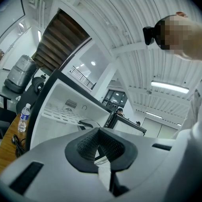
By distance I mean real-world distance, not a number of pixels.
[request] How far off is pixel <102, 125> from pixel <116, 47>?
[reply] Close to 6.5 ft.
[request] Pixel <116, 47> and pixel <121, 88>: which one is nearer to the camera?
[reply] Pixel <116, 47> is closest.
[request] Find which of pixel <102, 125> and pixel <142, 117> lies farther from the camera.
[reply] Farther: pixel <142, 117>
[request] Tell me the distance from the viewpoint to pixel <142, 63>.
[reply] Maybe 4.5 ft.
